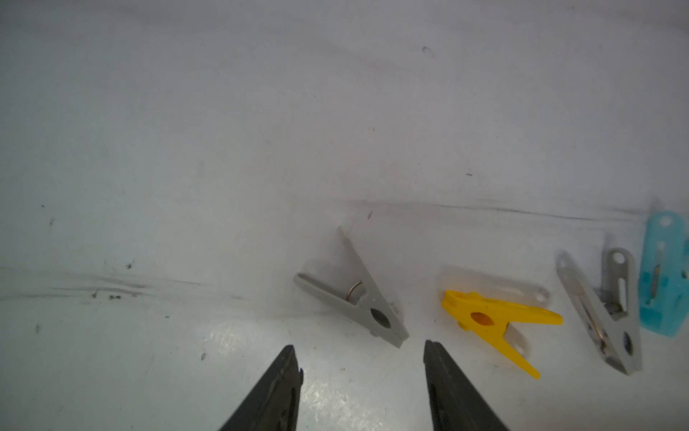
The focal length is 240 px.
Query: what is distance of the spot at pixel (608, 234) to the camera
A: 4.9 in B: 3.0 in
Result: A
Query: How far off is the spot at pixel (558, 300) from whoever took this picture?
A: 1.2 in B: 9.9 in C: 2.4 in D: 4.9 in
Result: D
Query: Is the spot at pixel (418, 293) less than 3 in out from the lens?
A: Yes B: No
Result: B
